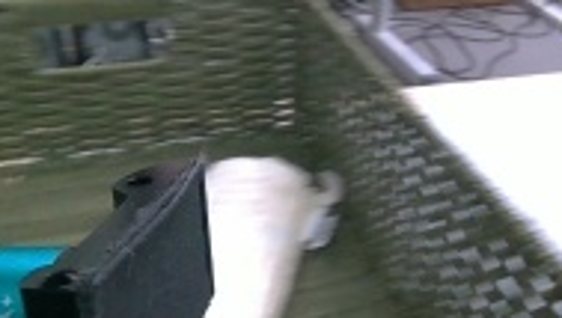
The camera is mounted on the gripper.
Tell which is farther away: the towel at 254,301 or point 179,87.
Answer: Point 179,87.
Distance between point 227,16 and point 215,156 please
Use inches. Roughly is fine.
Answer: Roughly 4 inches.
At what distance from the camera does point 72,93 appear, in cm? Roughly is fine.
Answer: Roughly 44 centimetres.
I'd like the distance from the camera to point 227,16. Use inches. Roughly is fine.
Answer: Roughly 17 inches.
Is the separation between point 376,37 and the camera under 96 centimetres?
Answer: No.
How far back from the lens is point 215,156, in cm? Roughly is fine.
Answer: Roughly 47 centimetres.
